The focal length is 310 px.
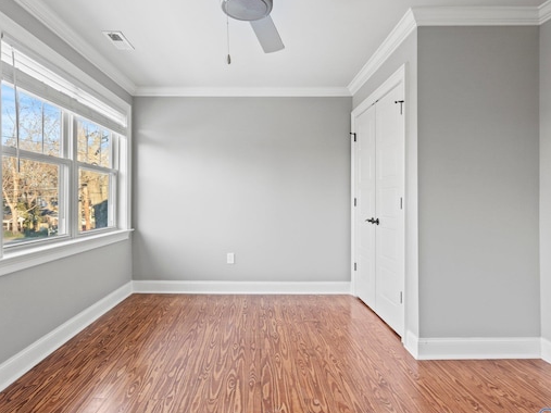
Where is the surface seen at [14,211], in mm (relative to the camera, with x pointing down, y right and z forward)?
(34, -1792, 2045)

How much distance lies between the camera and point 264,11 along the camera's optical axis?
5.35ft

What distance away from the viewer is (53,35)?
225 cm

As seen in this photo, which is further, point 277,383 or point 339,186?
point 339,186

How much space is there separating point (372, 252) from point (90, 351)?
2631 millimetres

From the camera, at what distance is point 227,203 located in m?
3.81

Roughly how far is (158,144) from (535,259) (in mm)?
3752

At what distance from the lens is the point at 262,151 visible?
382 cm

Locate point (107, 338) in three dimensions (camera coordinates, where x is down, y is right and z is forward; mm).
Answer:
(1082, -1385, 2514)

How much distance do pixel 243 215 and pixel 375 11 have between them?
2434 millimetres

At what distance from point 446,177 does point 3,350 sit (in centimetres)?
314

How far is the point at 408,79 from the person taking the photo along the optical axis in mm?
2451

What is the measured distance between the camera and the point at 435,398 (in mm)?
1907

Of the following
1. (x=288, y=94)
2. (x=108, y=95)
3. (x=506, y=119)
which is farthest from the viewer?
(x=288, y=94)

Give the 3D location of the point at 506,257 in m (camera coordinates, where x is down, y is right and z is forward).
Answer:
(0.36, 1.66, 2.38)

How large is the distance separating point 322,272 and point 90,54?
3.33 meters

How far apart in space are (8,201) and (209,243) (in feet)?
6.96

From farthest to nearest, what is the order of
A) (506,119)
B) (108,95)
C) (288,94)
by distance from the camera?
1. (288,94)
2. (108,95)
3. (506,119)

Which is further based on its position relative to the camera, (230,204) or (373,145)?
(230,204)

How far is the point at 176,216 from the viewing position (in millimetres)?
3775

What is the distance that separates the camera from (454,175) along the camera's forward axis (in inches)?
93.0

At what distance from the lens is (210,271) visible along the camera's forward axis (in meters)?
3.81

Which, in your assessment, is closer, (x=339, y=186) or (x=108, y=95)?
(x=108, y=95)
